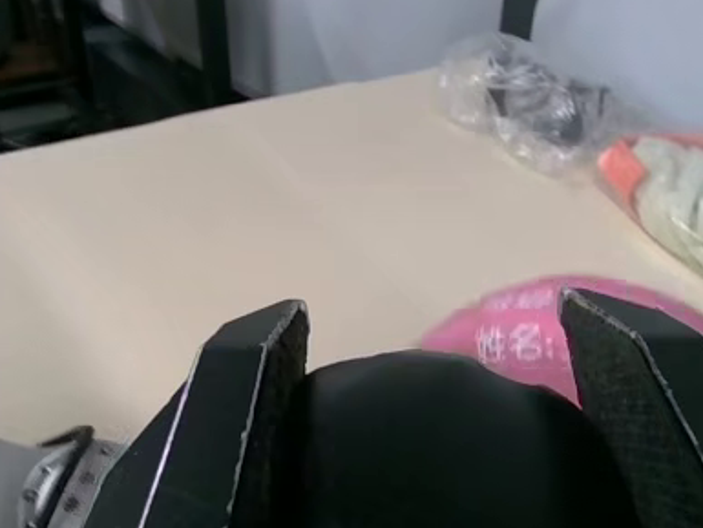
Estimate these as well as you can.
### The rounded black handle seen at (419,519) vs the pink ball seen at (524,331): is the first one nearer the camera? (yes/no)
Yes

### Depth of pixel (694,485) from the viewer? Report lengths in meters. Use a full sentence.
In this image, the depth of pixel (694,485) is roughly 0.060m.

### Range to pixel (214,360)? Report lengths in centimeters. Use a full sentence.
Pixel (214,360) sits 7.4cm from the camera.

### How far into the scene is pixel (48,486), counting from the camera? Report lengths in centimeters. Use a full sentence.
The range from the camera to pixel (48,486) is 28.3cm.

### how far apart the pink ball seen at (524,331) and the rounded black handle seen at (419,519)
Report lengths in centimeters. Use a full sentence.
A straight line from the pink ball seen at (524,331) to the rounded black handle seen at (419,519) would be 21.9cm long.

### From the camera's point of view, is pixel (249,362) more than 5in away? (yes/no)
No

